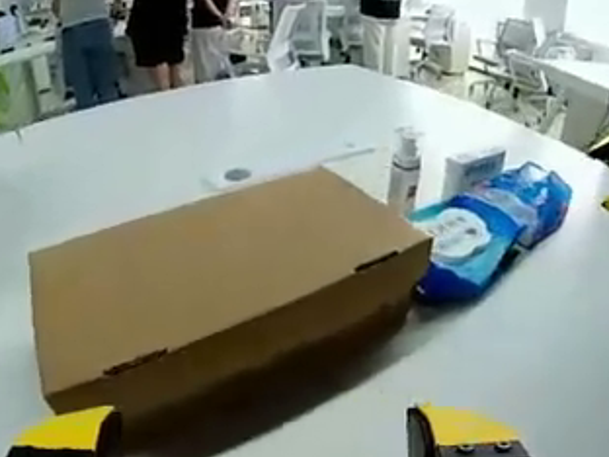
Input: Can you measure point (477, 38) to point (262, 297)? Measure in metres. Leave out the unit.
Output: 5.28
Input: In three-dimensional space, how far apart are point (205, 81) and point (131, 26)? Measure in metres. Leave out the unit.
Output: 0.75
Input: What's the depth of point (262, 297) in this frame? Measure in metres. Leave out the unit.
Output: 0.26
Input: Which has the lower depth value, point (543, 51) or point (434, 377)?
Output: point (434, 377)
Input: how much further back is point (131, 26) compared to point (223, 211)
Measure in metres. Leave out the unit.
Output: 1.90
